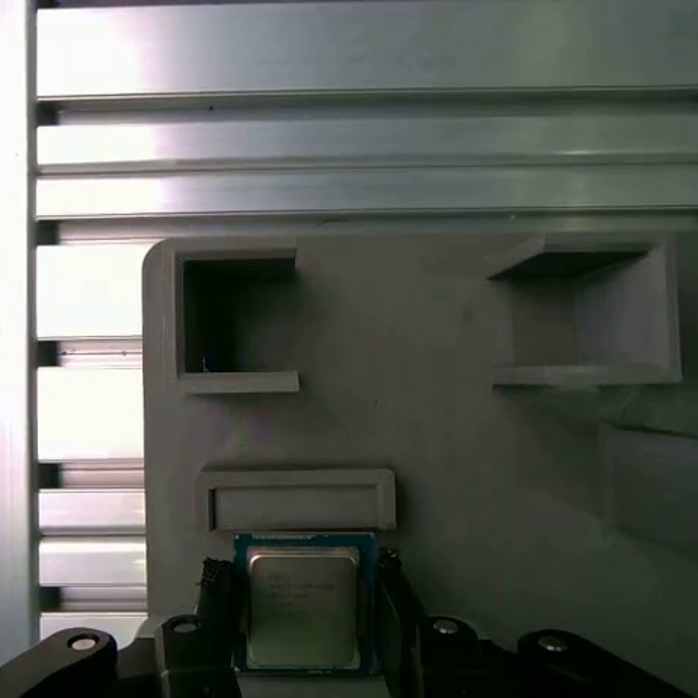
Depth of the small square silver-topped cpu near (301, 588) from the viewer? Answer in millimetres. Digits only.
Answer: 146
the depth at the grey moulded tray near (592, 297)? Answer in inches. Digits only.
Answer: 6.6
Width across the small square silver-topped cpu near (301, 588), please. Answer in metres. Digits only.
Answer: 0.027
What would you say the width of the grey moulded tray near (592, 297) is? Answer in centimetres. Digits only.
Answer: 4.7
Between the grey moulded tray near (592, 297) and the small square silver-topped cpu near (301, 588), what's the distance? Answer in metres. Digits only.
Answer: 0.117
